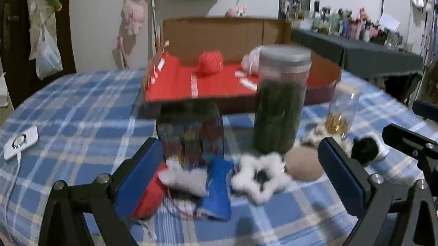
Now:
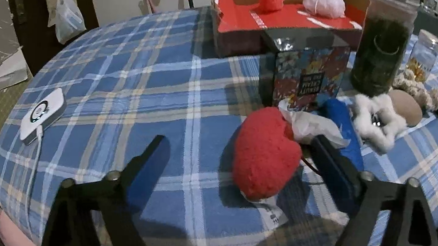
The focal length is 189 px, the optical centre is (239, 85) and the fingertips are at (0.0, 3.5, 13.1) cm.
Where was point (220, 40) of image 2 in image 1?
[147, 107]
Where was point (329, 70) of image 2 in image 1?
[205, 137]
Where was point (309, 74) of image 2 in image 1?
[188, 140]
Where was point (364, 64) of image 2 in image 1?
[259, 126]
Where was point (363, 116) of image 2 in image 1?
[242, 173]
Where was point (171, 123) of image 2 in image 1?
[105, 165]
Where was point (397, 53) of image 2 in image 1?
[284, 116]
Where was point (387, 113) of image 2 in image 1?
[270, 171]
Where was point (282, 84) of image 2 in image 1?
[168, 146]
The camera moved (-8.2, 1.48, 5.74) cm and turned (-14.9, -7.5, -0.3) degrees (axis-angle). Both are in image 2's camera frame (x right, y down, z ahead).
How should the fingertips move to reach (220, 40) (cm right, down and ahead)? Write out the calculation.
Same point in image 1: (147, 107)
Lens distortion: too large to triangulate
Depth ≈ 22.1 cm
Right of the camera = (x - centre x) · depth / focal length = (220 - 239) · 22.1 / 189 = -2.2 cm
Down from the camera = (y - centre y) · depth / focal length = (40 - 85) · 22.1 / 189 = -5.3 cm
From the fingertips = (right, down, depth) - fingertips = (-2.2, -5.3, 22.1) - (0.0, 3.5, 13.1) = (-2.2, -8.8, 9.0) cm
Is that point where the fingertips would close? no
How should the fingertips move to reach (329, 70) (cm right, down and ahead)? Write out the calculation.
Same point in image 1: (205, 137)
Lens distortion: too large to triangulate
Depth ≈ 14.0 cm
Right of the camera ≈ 7.2 cm
Down from the camera ≈ -1.2 cm
From the fingertips = (right, down, depth) - fingertips = (7.2, -1.2, 14.0) - (0.0, 3.5, 13.1) = (7.2, -4.7, 0.9) cm
Is that point where the fingertips would close? no
